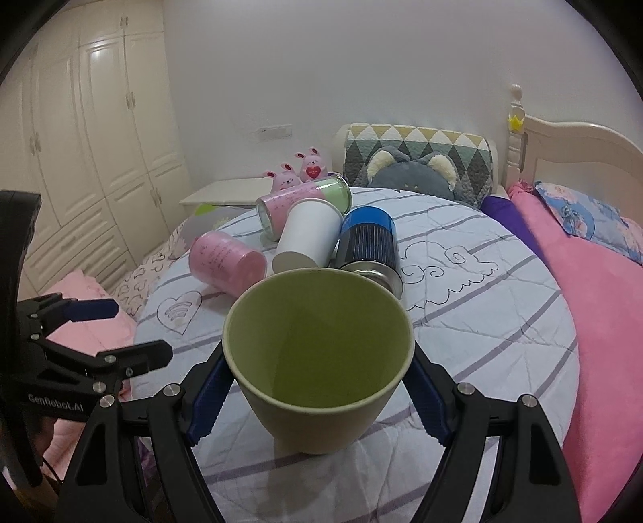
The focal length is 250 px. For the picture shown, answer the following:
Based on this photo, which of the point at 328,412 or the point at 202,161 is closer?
the point at 328,412

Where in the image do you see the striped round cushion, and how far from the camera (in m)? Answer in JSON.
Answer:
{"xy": [482, 314], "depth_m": 0.202}

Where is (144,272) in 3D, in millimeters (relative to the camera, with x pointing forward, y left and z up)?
(1150, 967, 22)

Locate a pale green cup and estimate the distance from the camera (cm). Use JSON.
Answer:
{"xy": [317, 353], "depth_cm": 14.0}

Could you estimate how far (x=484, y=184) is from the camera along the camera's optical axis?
0.79 m

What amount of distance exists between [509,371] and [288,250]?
0.23 metres

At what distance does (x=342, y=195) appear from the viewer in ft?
1.16

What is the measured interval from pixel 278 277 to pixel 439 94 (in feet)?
3.94

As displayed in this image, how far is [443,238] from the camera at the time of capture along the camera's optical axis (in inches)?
12.25

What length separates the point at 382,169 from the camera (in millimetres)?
877

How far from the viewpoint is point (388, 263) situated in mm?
198

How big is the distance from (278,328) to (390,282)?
109 mm

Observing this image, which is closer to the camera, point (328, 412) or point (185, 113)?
point (328, 412)

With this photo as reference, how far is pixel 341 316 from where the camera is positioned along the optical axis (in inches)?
5.04

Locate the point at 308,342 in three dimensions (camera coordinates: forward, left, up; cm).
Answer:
(13.8, 0.4, -3.8)

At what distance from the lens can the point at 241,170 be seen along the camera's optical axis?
5.115 ft

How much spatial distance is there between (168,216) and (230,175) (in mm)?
611

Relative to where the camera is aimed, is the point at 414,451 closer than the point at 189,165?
Yes

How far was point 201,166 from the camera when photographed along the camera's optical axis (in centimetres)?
168.2
